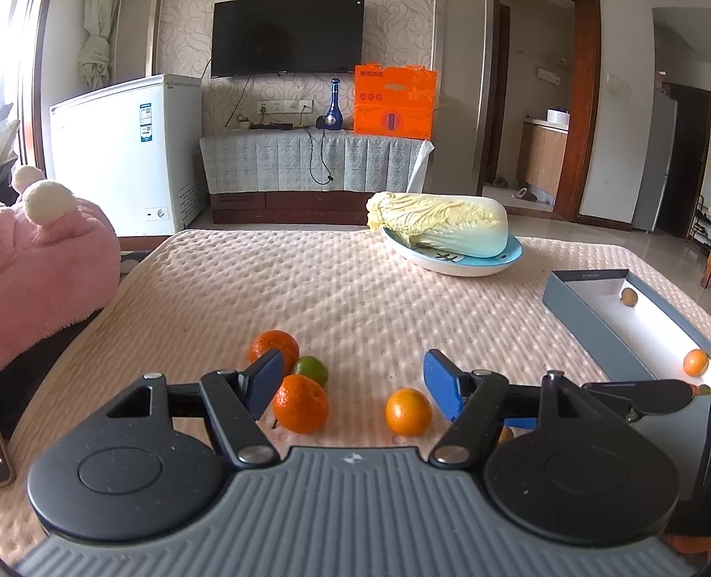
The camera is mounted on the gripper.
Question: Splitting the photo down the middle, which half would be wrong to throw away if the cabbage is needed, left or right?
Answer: Right

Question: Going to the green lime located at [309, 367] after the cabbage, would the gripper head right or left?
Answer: Left

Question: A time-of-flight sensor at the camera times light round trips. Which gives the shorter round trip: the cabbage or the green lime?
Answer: The green lime

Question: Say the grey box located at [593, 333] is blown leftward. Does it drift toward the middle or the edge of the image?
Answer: The middle

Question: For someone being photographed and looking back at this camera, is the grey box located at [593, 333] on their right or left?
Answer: Left

